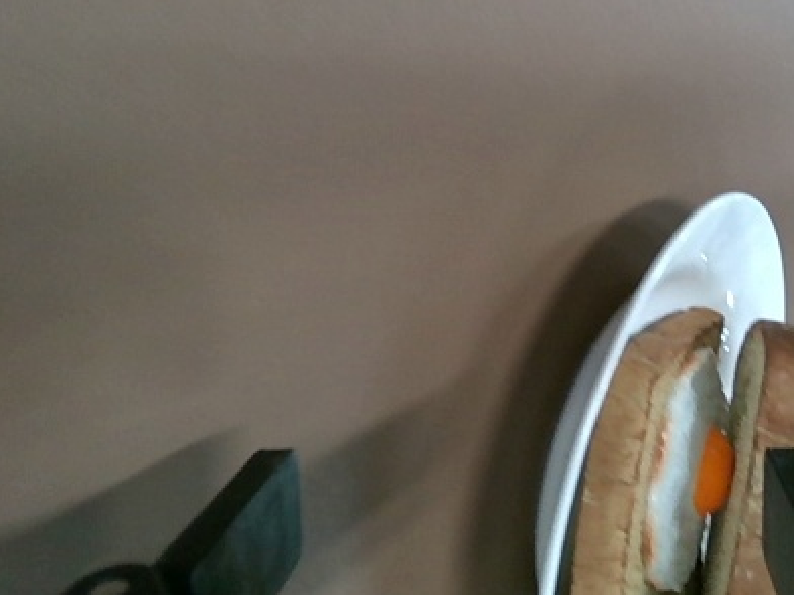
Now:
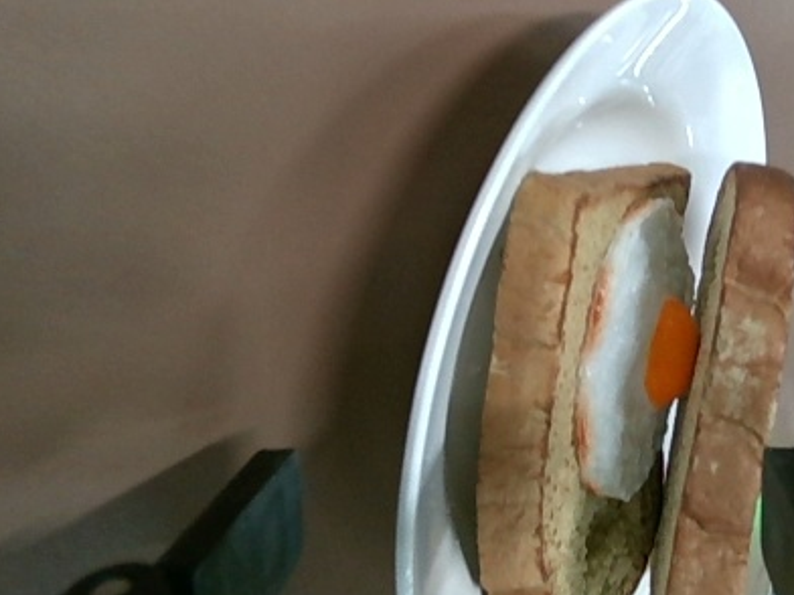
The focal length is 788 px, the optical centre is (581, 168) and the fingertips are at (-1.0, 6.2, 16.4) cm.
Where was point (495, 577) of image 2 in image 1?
out of view
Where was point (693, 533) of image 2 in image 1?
out of view
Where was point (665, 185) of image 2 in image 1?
[705, 334]
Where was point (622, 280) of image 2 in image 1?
[678, 424]
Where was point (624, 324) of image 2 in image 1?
[679, 458]
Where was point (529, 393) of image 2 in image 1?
[613, 518]
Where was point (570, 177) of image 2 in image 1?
[642, 354]
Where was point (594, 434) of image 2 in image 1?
[657, 543]
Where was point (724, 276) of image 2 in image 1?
[756, 424]
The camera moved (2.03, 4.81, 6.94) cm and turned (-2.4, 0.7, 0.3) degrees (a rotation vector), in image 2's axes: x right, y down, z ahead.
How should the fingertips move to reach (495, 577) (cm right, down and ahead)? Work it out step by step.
Same point in image 1: out of view, so can't triangulate
Depth by eye ≈ 19.2 cm
Right of the camera = (x - centre x) × depth / focal length = (495 - 581) × 19.2 / 788 = -2.1 cm
Down from the camera = (y - centre y) × depth / focal length = (577 - 168) × 19.2 / 788 = 10.0 cm
From the fingertips = (right, down, depth) - fingertips = (-2.1, 10.0, 19.2) - (-1.0, 6.2, 16.4) = (-1.1, 3.8, 2.8) cm
Between the fingers? no
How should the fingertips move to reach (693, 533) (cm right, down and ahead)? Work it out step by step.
Same point in image 1: out of view, so can't triangulate
Depth by eye ≈ 19.1 cm
Right of the camera = (x - centre x) × depth / focal length = (693 - 581) × 19.1 / 788 = 2.7 cm
Down from the camera = (y - centre y) × depth / focal length = (533 - 168) × 19.1 / 788 = 8.8 cm
From the fingertips = (right, down, depth) - fingertips = (2.7, 8.8, 19.1) - (-1.0, 6.2, 16.4) = (3.7, 2.6, 2.7) cm
Between the fingers? no
